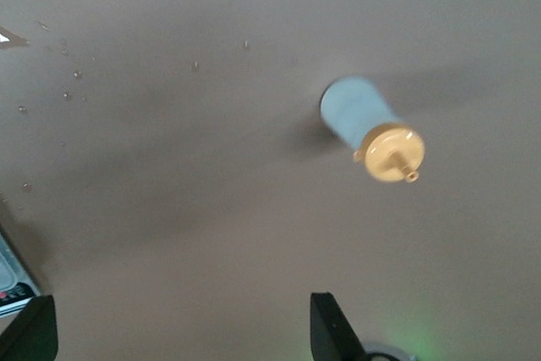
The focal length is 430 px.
Relative to my gripper, is the small translucent whitish squeeze bottle on the left or the right?
(a) right
(b) left
a
Estimate how much forward motion is left before the fingertips draw even with the small translucent whitish squeeze bottle.
(a) 310 mm
(b) 183 mm
a
Using the camera on my hand, how far up or down is the small translucent whitish squeeze bottle from where I point?
(a) up 57 mm
(b) down 57 mm
a
